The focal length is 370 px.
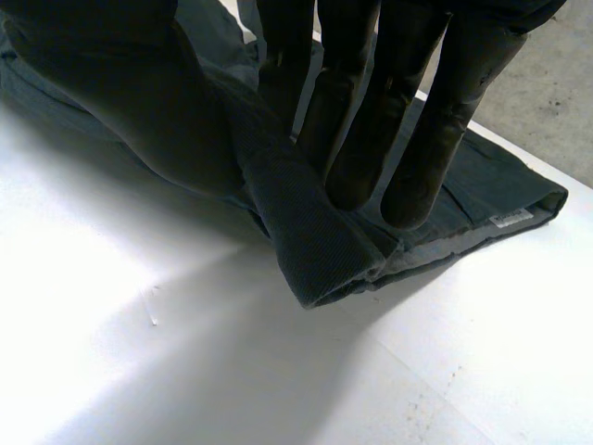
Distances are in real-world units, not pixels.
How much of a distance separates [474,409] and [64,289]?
0.618ft

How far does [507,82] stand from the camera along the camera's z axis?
565 millimetres

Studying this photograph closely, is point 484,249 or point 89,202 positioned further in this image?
point 484,249

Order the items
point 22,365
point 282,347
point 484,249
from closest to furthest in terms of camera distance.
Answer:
1. point 22,365
2. point 282,347
3. point 484,249

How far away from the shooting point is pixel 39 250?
15.6 centimetres

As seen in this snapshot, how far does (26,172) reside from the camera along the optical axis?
0.187 metres

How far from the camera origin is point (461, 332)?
0.666ft

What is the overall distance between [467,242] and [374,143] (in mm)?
191

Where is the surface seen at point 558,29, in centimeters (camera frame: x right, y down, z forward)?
(37.3, -26.8, 50.9)

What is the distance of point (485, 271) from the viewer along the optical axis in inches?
10.11

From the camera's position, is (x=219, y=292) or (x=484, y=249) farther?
(x=484, y=249)

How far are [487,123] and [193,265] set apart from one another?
0.591m

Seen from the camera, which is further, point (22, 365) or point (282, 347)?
point (282, 347)

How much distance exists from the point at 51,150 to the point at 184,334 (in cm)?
13.9

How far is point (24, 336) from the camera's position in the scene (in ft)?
0.425

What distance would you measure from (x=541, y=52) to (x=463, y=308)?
0.501m

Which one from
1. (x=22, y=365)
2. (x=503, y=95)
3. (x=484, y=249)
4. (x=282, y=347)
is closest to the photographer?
(x=22, y=365)

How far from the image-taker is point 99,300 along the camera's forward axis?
0.148 metres

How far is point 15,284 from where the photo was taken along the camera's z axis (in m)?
0.142

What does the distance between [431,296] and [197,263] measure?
0.137m

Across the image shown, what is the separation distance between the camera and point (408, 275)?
224mm

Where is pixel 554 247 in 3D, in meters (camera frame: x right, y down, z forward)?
(0.234, 0.026, 0.324)

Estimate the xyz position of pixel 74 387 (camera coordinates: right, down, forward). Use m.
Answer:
(-0.074, 0.057, 0.123)
